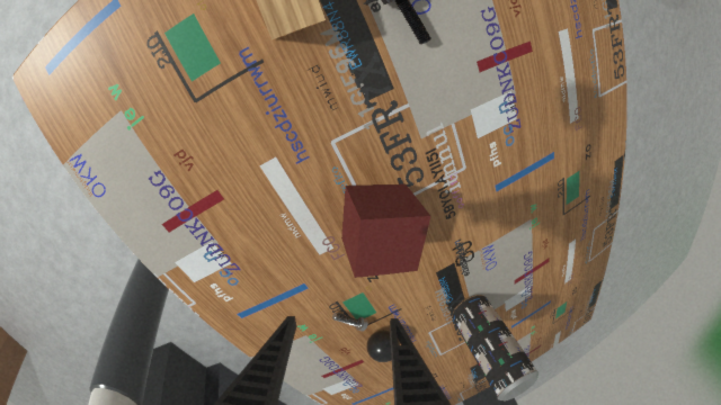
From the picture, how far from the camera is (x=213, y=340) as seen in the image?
1.432 metres

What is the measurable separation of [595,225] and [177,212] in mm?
525

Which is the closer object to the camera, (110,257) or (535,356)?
(535,356)

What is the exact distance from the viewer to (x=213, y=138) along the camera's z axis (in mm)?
211

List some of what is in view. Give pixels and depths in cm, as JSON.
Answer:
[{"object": "bolt", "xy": [412, 19], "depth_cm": 18.8}, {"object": "can", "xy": [493, 348], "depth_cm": 30.3}, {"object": "cube", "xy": [383, 228], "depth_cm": 22.1}, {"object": "ball", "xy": [380, 345], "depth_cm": 33.2}]

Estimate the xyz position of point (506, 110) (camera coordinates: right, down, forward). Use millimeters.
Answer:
(131, -82, 257)

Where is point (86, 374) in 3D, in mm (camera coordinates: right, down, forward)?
(-1897, 1188, 1386)

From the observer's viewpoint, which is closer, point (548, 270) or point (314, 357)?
point (314, 357)

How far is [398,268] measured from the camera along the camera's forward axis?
243 millimetres

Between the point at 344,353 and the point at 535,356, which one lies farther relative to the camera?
the point at 535,356

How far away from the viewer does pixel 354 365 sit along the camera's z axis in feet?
1.285

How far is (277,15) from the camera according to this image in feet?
0.471

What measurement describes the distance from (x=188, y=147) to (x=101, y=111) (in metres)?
0.079

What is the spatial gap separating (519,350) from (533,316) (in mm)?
206

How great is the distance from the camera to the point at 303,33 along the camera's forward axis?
0.627 feet

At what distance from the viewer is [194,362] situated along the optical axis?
1453 millimetres

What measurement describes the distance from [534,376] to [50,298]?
203.4 cm

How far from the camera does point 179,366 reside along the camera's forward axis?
1.328 metres
